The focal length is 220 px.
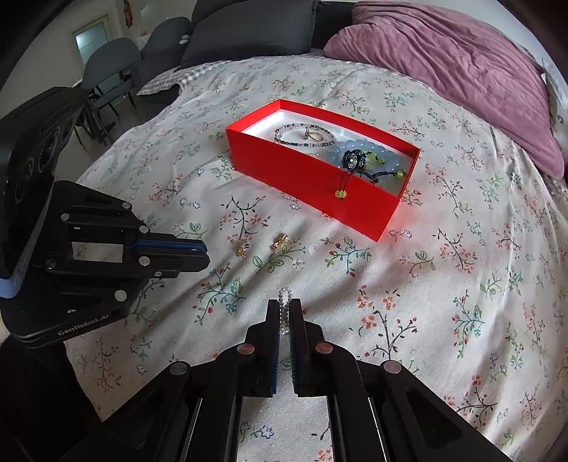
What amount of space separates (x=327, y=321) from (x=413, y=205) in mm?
154

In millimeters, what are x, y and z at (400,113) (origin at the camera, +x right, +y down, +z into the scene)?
(191, -226, 273)

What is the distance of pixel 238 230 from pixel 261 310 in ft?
0.25

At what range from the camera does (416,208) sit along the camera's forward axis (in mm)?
198

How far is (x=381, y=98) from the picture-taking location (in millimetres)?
286

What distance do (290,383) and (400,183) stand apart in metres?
0.17

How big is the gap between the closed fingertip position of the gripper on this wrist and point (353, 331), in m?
0.05

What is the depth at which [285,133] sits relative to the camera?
0.21 metres

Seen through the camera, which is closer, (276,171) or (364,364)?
(364,364)

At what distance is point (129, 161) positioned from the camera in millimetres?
293

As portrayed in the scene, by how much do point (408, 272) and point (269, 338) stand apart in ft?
0.43

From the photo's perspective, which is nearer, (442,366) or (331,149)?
(442,366)

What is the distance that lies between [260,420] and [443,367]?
140 mm

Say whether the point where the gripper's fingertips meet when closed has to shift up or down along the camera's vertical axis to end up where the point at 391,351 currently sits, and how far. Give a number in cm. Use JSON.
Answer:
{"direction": "down", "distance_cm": 3.6}

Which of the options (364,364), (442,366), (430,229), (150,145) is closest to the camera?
(364,364)

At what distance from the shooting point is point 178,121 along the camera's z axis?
1.238 ft

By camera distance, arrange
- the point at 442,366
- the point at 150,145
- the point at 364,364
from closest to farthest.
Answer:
the point at 364,364
the point at 442,366
the point at 150,145

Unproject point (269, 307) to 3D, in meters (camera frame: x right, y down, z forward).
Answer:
(-0.008, 0.030, 0.113)

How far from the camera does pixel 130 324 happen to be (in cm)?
14.8

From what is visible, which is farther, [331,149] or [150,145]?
[150,145]

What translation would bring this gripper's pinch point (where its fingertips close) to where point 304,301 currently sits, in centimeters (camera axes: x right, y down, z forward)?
(1.3, 0.1, 3.0)

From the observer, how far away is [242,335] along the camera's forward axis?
0.495 feet

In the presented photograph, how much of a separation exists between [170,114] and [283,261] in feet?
1.60

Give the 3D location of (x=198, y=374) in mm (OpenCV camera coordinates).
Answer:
(-32, 46, 68)

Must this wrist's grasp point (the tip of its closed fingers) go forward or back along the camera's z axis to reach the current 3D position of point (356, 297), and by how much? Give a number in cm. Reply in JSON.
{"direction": "forward", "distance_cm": 2.5}

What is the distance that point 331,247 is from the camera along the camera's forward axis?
180 millimetres

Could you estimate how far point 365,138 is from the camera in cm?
19.9
